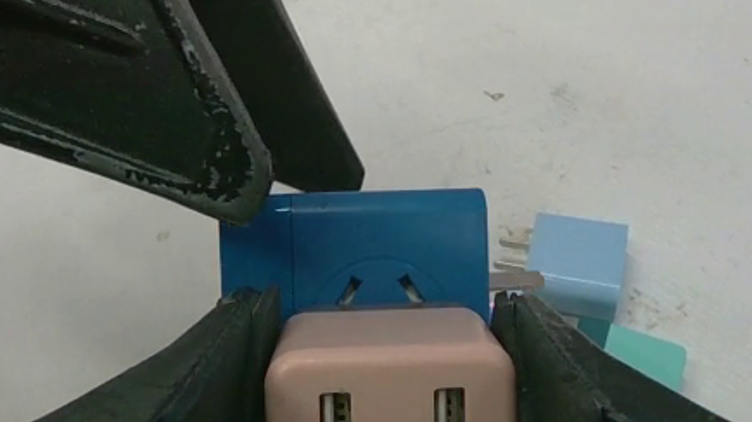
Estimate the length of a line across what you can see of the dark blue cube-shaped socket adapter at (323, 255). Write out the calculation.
True size ≈ 5.7 cm
Edges: (220, 255), (486, 255)
Size in pixels = 486 − 220 = 266 px
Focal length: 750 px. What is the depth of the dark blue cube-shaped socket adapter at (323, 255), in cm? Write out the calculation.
Depth = focal length × true size / size in pixels = 750 × 5.7 / 266 = 16.1 cm
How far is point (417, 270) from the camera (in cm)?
16.1
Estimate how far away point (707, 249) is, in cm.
35.5
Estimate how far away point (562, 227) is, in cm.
34.2
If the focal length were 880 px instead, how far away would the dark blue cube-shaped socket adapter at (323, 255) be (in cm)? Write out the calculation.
Depth = focal length × true size / size in pixels = 880 × 5.7 / 266 = 18.9 cm
